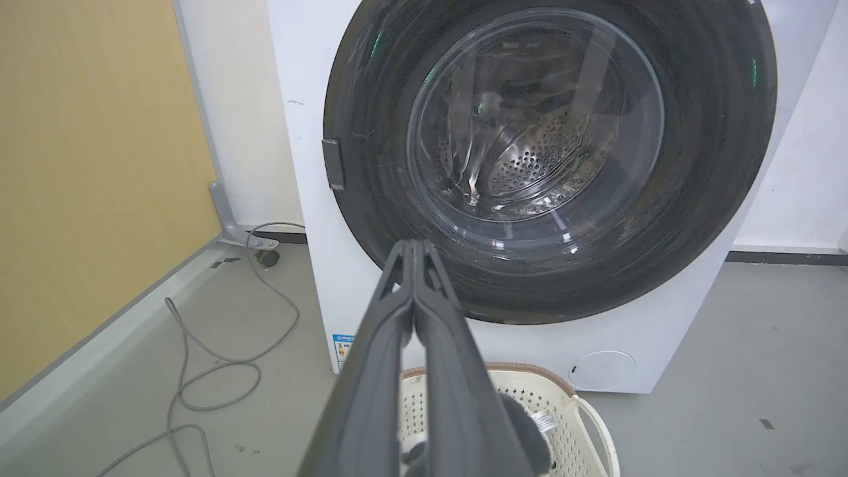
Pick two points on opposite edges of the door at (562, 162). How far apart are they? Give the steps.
Real size ~ 48.3 cm
Edge pixels: (324, 162), (760, 162)
Size in the image = 760 - 324 = 436 px
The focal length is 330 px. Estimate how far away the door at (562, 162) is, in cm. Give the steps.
Distance from the camera = focal length * real size / size in the image = 330 * 48.3 / 436 = 36.6 cm
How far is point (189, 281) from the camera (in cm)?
97.0
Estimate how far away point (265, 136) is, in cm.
98.1
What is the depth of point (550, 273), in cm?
44.2
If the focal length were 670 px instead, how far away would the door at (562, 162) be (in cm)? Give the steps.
Distance from the camera = focal length * real size / size in the image = 670 * 48.3 / 436 = 74.2 cm
